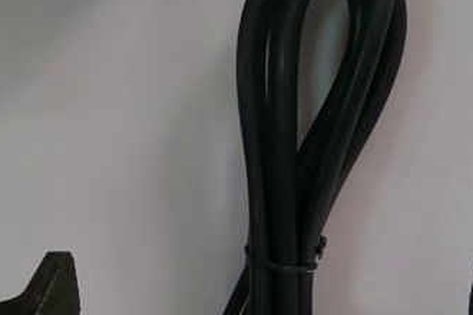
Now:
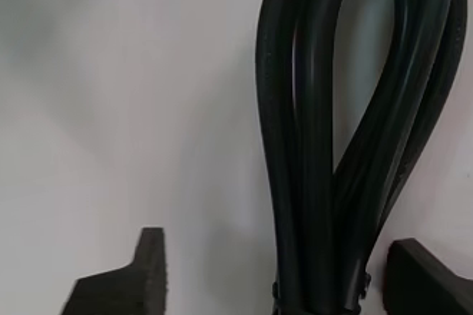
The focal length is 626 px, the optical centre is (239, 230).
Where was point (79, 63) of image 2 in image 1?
[82, 58]
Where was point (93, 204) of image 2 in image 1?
[89, 181]
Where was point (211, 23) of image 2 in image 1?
[199, 27]
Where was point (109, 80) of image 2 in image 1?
[108, 74]
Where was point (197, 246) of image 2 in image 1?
[179, 219]
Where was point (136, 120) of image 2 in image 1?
[131, 109]
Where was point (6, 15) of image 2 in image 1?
[18, 15]
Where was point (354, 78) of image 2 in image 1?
[317, 75]
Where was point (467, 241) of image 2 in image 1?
[407, 212]
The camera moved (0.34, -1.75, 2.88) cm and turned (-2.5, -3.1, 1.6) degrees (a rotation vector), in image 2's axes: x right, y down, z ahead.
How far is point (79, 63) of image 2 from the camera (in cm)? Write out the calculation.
Match in image 1: (82, 58)
Lens distortion: small
Without the rotation = (82, 58) rotated by (2.5, 3.1, -1.6) degrees = (111, 35)
Shift in x = 111 − 79 = 32 px
Pixels from centre = 111 − 239 = -128 px
Depth = (focal length × move right − pixels from centre × move ahead) / shift = (626 × 0.34 − (-128) × 2.88) / 32 = (212.84 − (-368.64)) / 32 = 581.48 / 32 = 18.2 cm
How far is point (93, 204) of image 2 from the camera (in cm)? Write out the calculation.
Match in image 1: (89, 181)
Lens distortion: small
Without the rotation = (89, 181) rotated by (2.5, 3.1, -1.6) degrees = (122, 158)
Shift in y = 158 − 204 = -46 px
Pixels from centre = 158 − 230 = -72 px
Depth = (focal length × move down − pixels from centre × move ahead) / shift = (626 × (-1.75) − (-72) × 2.88) / (-46) = (-1095.5 − (-207.36)) / (-46) = -888.14 / (-46) = 19.3 cm
